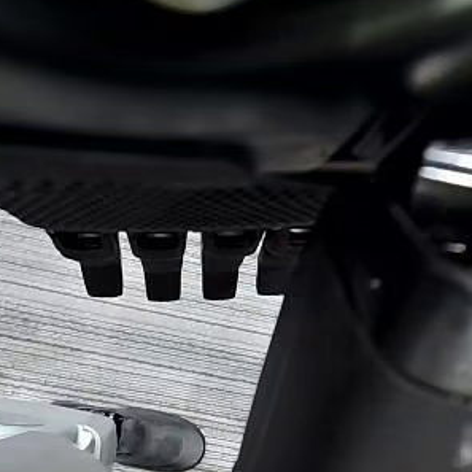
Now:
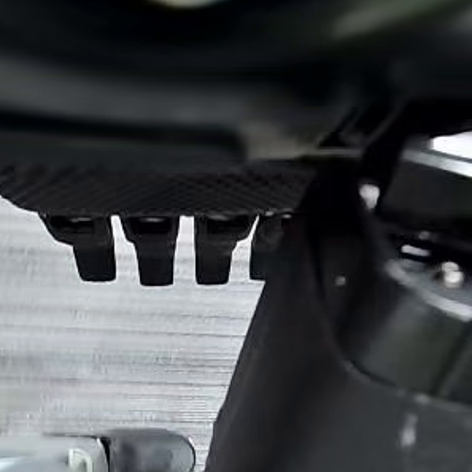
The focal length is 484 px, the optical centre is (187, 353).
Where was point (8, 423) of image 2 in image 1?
[21, 385]
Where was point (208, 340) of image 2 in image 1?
[235, 334]
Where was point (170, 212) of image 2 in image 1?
on the gripper
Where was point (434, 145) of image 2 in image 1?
moved
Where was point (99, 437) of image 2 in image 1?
[111, 414]
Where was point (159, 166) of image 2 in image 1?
on the gripper
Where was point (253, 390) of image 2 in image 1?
on the gripper
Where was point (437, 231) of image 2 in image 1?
on the gripper
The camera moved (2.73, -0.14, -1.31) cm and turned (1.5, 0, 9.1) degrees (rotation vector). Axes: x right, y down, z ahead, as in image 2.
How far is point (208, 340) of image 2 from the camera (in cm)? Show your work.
Same point in image 1: (235, 334)
Lens distortion: small
Without the rotation = (235, 334) rotated by (-1.5, 0, -9.1) degrees = (232, 339)
Disparity in x = 232 − 208 = 24 px
Pixels from centre = 232 − 187 = 45 px
Depth = (focal length × move right − pixels from centre × move ahead) ÷ disparity = (484 × 2.73 − 45 × (-1.31)) ÷ 24 = (1321.32 − (-58.95)) ÷ 24 = 1380.27 ÷ 24 = 57.5 cm
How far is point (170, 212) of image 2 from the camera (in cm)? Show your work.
Same point in image 1: it moves with the camera, so can't triangulate
Estimated depth ≈ 8.7 cm
